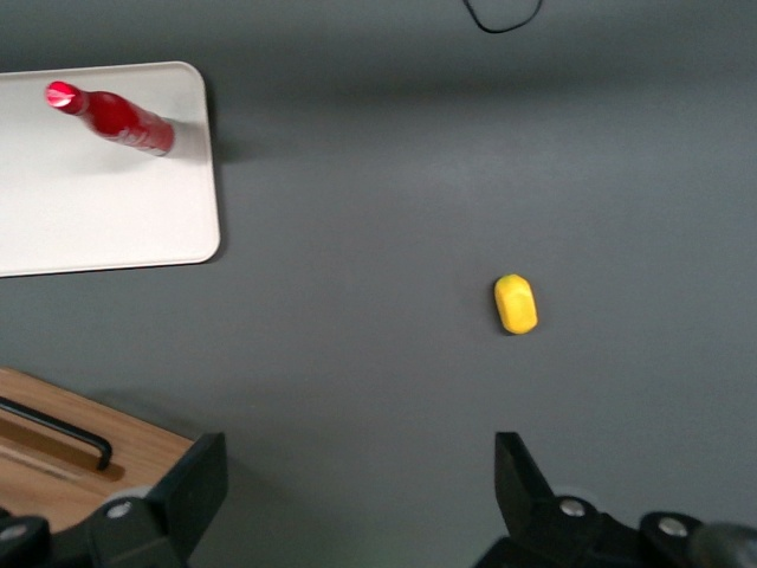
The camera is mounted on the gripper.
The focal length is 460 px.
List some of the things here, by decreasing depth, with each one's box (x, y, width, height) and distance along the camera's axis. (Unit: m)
- white tray: [0, 62, 220, 215], 0.617 m
- yellow object: [494, 275, 44, 60], 0.592 m
- red bottle: [46, 80, 129, 75], 0.481 m

